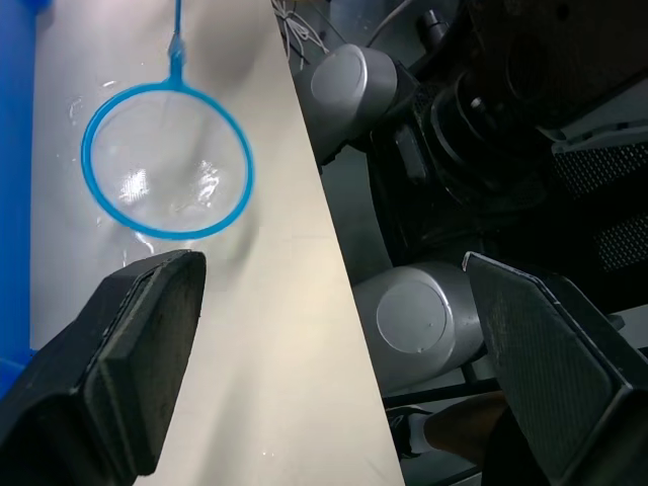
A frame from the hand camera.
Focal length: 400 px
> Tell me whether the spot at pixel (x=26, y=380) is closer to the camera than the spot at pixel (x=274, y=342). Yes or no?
Yes.
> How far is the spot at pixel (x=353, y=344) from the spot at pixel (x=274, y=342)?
1.8 inches.
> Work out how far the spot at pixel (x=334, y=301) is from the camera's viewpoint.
9.0 inches.
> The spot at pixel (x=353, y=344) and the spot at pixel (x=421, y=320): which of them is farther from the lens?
The spot at pixel (x=421, y=320).
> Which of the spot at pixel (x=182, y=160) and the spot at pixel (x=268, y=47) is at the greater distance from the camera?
The spot at pixel (x=268, y=47).
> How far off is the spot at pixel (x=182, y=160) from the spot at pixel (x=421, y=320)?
8.7 inches.
